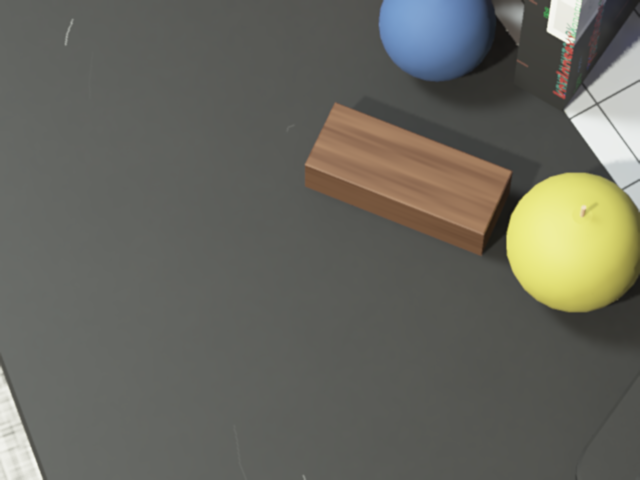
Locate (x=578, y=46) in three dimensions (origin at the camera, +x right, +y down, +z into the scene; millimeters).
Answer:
(143, -107, 1513)

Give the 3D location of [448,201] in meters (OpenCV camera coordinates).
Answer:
(0.071, -0.021, 1.519)

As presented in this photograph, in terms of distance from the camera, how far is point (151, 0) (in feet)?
5.267

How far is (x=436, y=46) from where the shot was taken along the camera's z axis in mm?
1531

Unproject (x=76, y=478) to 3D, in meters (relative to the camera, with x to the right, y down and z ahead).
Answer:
(-0.132, 0.129, 1.484)

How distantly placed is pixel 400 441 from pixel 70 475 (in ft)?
0.591

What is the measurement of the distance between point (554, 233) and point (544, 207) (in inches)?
0.67

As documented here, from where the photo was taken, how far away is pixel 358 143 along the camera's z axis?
1.534 metres

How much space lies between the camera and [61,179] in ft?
5.110

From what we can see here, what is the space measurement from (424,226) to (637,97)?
151 millimetres

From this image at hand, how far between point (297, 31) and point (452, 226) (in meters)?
0.163

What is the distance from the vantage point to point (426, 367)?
1510mm

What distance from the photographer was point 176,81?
1.583 m

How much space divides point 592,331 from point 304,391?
164mm

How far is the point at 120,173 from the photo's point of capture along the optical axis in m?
1.559

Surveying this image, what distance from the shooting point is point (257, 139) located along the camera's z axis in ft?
5.144

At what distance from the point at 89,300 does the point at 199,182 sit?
3.72 inches

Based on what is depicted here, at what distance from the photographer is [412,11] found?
1531mm
